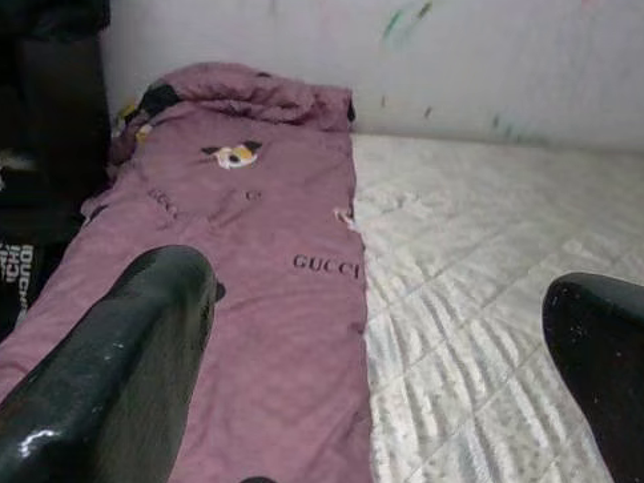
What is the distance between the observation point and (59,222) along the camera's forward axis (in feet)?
3.43

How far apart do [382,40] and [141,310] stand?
1319 mm

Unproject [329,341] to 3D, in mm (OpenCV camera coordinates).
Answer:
(9, 120, 651)

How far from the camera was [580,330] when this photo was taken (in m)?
0.09

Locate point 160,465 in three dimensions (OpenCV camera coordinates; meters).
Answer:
(-0.024, 0.033, 0.079)

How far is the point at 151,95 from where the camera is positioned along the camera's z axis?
4.107 ft

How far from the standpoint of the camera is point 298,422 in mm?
539

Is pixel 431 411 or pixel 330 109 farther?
pixel 330 109

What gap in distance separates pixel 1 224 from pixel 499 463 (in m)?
0.94

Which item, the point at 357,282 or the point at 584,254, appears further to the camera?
the point at 584,254

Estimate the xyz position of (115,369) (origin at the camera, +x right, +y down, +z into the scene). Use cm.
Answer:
(-2.4, 1.5, 6.4)

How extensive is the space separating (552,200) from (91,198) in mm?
995

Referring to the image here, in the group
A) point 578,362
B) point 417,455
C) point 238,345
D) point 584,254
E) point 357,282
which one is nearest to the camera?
point 578,362

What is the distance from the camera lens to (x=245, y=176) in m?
1.02

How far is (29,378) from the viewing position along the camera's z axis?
0.06 m

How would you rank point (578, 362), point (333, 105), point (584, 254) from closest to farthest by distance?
point (578, 362), point (584, 254), point (333, 105)

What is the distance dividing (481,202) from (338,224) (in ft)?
1.15

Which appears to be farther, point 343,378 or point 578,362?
point 343,378

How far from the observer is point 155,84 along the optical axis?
1262mm

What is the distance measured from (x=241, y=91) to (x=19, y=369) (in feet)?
2.70

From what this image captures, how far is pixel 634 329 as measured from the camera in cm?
7.2

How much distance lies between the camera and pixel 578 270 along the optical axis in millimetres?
870

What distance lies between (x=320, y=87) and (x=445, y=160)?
33.9 cm
